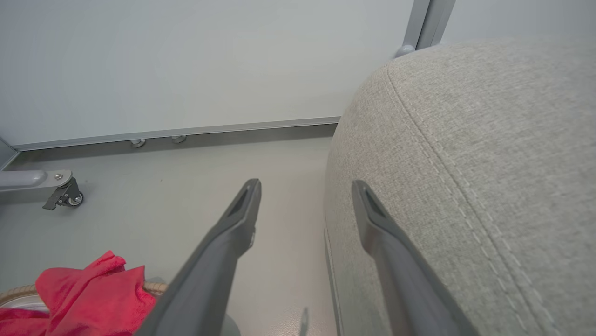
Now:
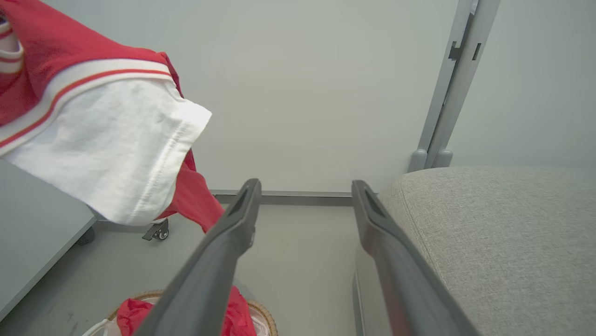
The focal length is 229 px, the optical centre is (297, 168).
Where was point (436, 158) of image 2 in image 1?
hidden
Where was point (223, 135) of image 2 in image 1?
[116, 46]
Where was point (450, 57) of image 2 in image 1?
out of view
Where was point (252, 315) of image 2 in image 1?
hidden
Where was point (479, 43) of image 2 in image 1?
out of view
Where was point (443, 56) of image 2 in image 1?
out of view
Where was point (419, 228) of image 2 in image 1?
[434, 141]
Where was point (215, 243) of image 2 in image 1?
on the gripper
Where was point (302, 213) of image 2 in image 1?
[259, 151]
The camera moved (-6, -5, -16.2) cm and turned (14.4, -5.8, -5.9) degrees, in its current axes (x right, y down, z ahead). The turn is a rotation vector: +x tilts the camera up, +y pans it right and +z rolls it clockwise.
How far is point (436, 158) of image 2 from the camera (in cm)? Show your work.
Same point in image 1: hidden, so can't triangulate
Depth ~ 62.6 cm
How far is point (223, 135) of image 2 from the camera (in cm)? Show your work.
Same point in image 1: (116, 46)
Lens distortion: too large to triangulate
Depth ~ 64.2 cm
